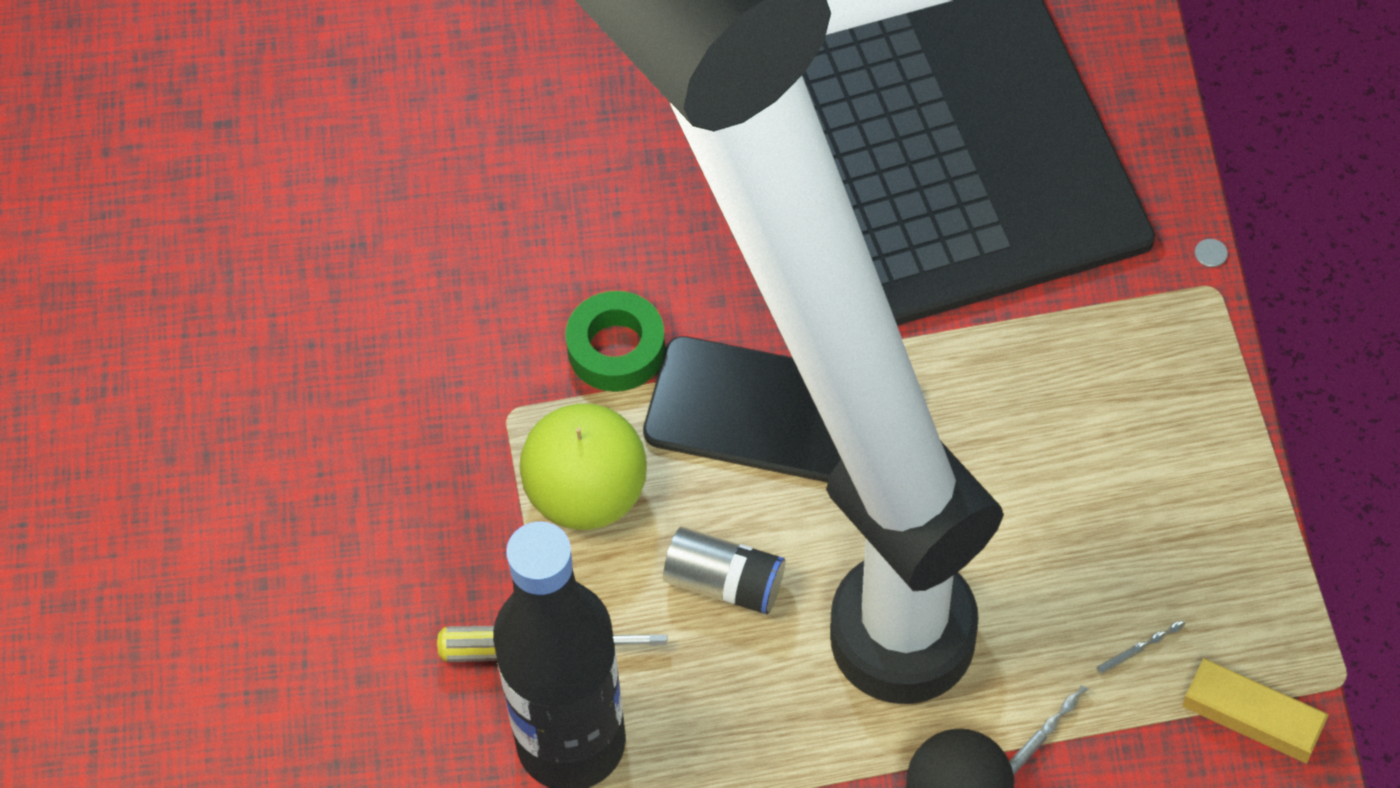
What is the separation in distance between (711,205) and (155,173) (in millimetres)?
341

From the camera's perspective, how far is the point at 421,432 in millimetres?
1625

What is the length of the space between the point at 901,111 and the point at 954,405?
201 mm

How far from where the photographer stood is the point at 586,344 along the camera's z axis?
5.342ft

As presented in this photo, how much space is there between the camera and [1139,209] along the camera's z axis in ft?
5.49

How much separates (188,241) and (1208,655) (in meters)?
0.65

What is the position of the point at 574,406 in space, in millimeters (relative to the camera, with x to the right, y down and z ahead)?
(-70, 7, 1565)

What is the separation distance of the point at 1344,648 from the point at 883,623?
1088 mm

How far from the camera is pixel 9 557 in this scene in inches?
62.69

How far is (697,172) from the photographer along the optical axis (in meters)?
1.71

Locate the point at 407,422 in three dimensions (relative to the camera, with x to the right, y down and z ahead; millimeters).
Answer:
(-169, 16, 1629)

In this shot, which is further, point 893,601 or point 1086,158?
point 1086,158

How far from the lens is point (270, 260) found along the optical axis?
5.532 ft

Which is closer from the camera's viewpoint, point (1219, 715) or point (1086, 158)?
point (1219, 715)

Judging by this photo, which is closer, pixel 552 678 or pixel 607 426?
pixel 552 678

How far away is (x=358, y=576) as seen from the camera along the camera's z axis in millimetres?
1581

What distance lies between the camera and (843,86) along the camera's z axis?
1.72 m
